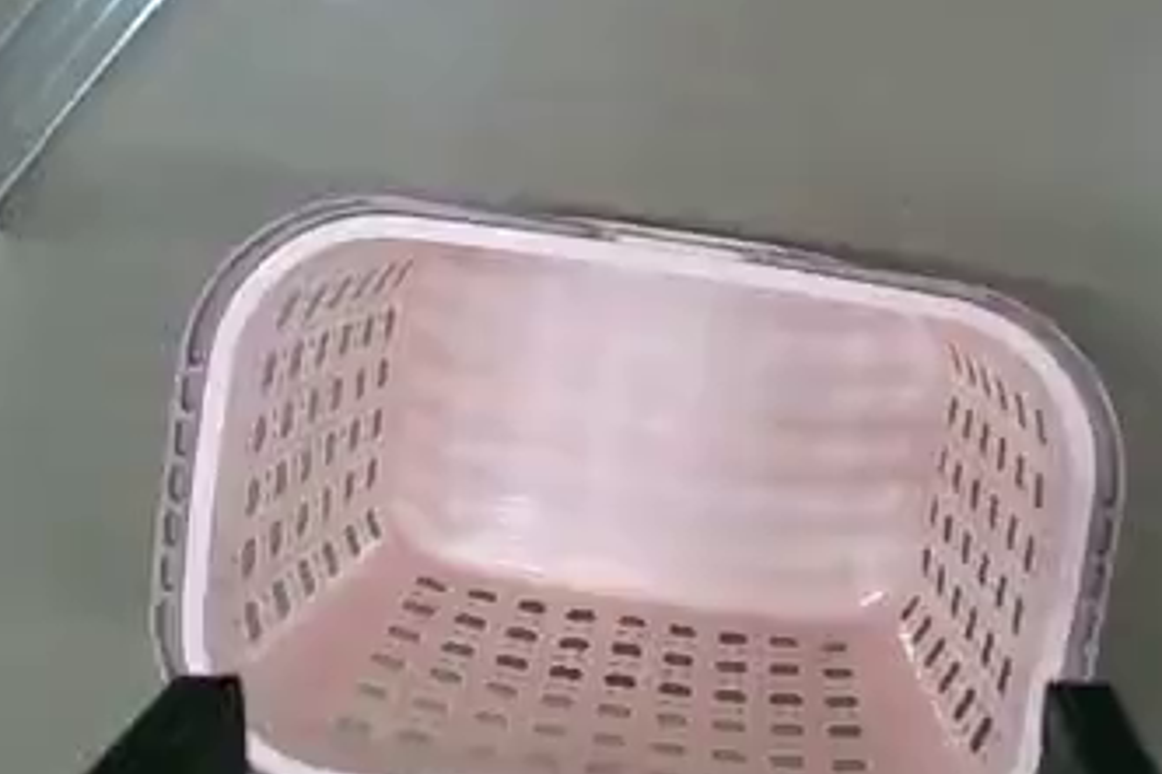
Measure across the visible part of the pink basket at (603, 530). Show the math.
Real span ≈ 29.7 cm
Opposite edges: (174, 466), (1102, 605)
Span in the image = √((1102 − 174)² + (605 − 466)²) = 938 px
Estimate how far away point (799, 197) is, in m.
0.592
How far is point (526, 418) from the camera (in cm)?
59.8
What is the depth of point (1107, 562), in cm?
42.8
